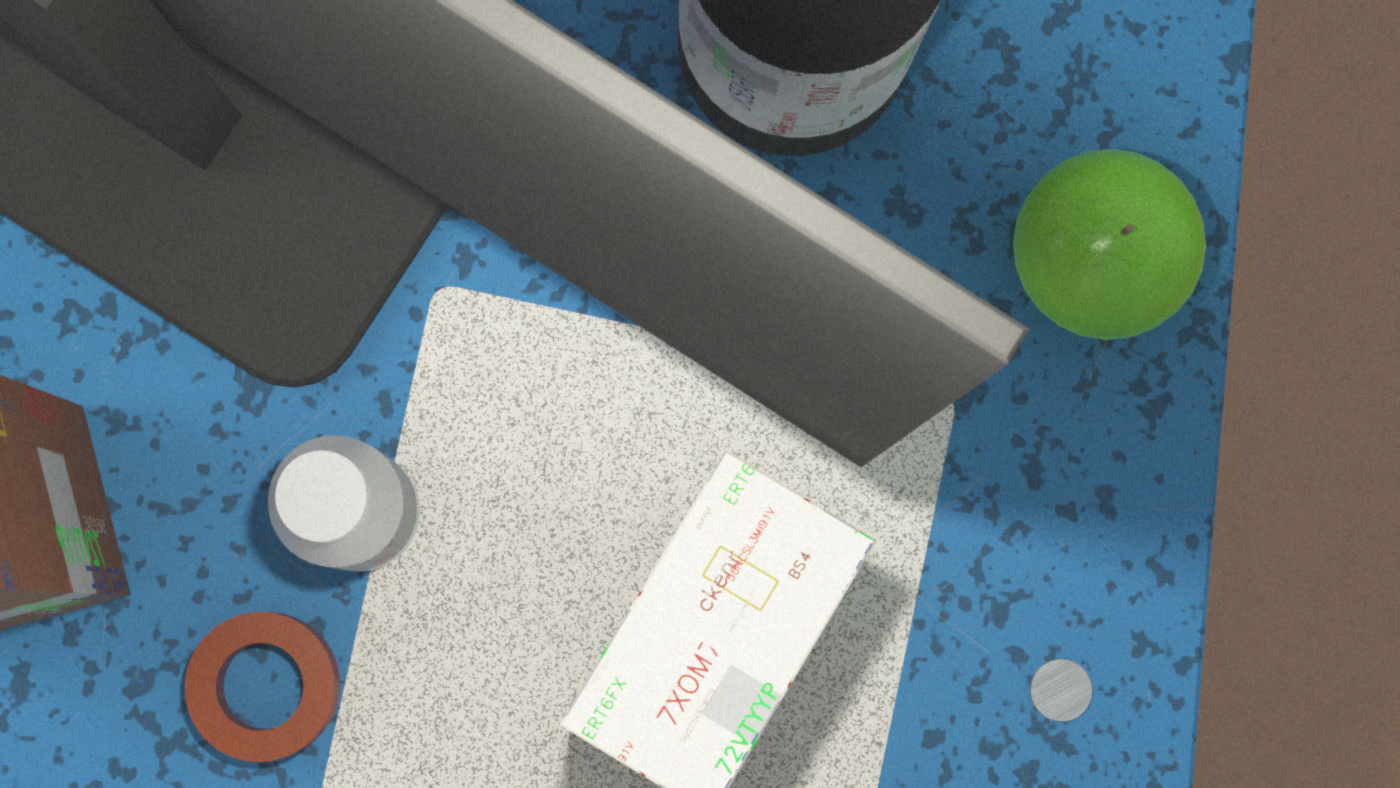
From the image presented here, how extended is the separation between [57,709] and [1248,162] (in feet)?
3.931

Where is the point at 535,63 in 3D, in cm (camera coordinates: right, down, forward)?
(-3.2, -6.4, 52.4)

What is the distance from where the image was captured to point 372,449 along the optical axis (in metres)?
0.931

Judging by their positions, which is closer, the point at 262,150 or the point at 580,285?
the point at 580,285

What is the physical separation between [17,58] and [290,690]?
0.847ft

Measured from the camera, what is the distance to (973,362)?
0.544 metres

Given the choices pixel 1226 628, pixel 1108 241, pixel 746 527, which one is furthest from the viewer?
pixel 1226 628

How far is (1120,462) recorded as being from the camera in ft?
3.354

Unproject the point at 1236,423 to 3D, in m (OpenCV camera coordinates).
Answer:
(0.389, 0.021, 1.963)

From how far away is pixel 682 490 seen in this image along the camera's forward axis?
1.018 metres

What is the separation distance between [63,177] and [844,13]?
35.7 cm

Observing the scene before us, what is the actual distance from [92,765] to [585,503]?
0.678 ft

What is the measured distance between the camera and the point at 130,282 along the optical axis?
101.1cm

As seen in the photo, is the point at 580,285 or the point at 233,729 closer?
the point at 580,285

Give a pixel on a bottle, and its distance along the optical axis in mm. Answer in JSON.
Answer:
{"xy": [343, 504], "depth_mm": 893}

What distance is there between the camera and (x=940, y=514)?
3.345ft

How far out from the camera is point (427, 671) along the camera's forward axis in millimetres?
1011

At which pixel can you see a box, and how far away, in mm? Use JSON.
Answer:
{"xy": [718, 630], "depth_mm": 854}

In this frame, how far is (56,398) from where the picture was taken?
0.968m
